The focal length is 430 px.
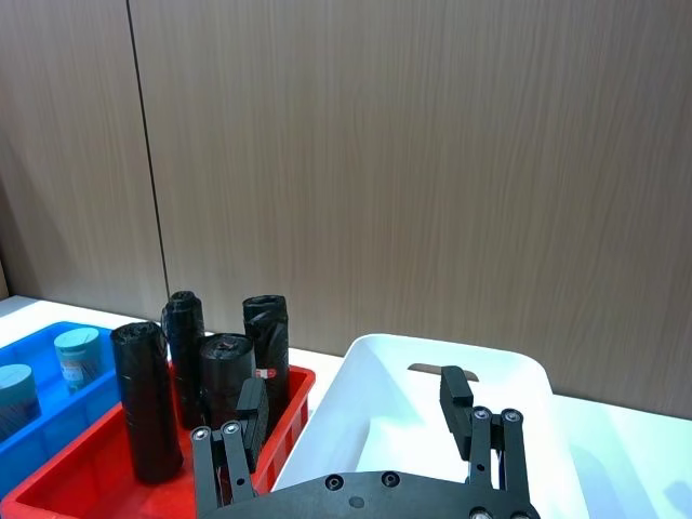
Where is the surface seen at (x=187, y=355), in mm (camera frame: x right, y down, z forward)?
(-169, 103, 460)

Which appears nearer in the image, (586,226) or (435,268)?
(586,226)

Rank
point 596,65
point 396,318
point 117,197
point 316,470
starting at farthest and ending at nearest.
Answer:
point 117,197 → point 396,318 → point 596,65 → point 316,470

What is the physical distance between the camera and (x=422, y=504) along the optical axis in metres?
0.10

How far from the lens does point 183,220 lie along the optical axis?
2.202 feet

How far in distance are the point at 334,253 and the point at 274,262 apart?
10.0cm

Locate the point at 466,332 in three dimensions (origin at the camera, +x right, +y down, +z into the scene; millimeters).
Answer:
(164, 97, 570)

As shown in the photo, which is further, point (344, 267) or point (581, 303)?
point (344, 267)

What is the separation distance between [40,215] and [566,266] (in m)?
0.86

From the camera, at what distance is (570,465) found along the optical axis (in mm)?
289

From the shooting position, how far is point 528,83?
1.504 feet

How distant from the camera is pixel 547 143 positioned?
1.540 feet

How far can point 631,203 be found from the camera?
46.0cm

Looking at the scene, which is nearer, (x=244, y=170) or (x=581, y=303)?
(x=581, y=303)

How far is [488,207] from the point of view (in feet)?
1.68

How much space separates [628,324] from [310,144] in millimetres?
449

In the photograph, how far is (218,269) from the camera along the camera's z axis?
2.221 ft

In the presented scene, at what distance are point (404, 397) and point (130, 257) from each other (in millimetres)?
530

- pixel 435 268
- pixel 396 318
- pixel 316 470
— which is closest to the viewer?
pixel 316 470

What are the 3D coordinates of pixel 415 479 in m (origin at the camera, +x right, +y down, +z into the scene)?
(0.018, 0.054, 0.105)

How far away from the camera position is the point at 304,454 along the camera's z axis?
0.33 m

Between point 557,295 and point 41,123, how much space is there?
0.83m

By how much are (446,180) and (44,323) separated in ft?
2.37
